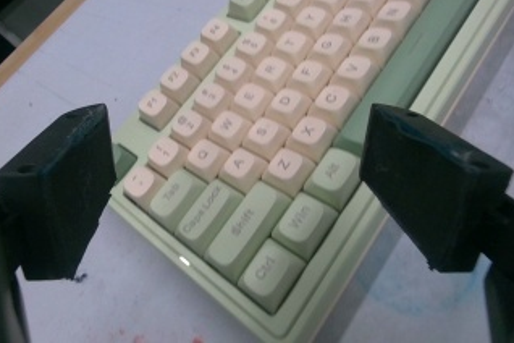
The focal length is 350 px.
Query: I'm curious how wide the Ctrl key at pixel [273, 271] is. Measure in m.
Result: About 0.017m
